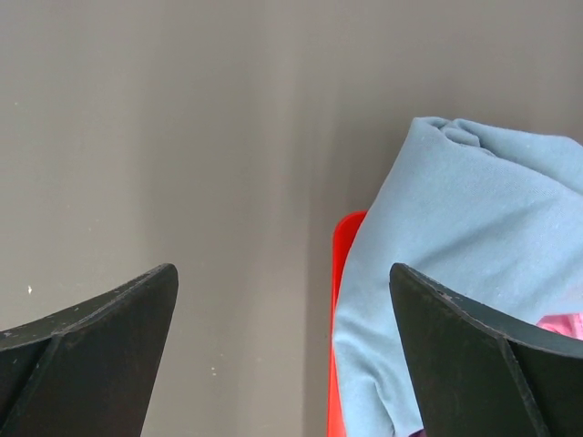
| forward reach from the fingertips to the grey-blue shirt at (465,264) (mm) | 22 |
| the grey-blue shirt at (465,264) lateral offset from jaws (mm; positive means right) | +95 |
